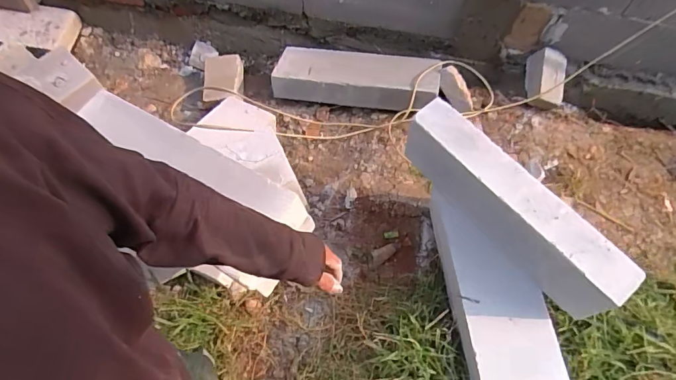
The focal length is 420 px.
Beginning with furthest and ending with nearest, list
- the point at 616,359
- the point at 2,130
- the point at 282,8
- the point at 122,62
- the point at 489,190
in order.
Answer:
the point at 122,62 → the point at 282,8 → the point at 616,359 → the point at 489,190 → the point at 2,130

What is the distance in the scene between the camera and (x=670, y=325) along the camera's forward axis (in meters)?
1.101

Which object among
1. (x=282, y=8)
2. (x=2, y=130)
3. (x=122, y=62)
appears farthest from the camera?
(x=122, y=62)

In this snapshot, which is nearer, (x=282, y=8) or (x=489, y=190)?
(x=489, y=190)

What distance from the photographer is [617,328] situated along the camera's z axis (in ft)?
3.587

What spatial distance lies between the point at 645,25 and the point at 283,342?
1.451 metres

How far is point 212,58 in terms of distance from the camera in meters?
1.677

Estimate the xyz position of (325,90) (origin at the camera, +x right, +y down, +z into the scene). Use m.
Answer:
(-0.044, -0.354, 1.508)

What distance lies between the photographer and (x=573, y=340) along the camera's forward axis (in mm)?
1106

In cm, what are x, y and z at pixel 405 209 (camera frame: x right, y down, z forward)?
(21.4, 6.2, 134.9)

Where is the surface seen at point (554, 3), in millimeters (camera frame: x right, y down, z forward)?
(715, -617, 1404)

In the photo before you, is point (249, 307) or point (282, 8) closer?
point (249, 307)

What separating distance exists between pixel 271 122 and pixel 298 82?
179 mm

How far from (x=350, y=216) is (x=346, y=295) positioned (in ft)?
0.822

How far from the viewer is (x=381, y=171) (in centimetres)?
139.6

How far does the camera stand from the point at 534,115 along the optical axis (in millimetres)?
1515

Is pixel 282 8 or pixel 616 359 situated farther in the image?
pixel 282 8

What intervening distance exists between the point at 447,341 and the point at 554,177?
2.255 ft

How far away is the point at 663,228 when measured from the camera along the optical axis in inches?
51.57

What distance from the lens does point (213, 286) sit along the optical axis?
1.247 meters

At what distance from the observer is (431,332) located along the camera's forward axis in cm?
103.7

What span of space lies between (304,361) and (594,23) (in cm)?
143.8

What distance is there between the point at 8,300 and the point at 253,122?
4.325 feet
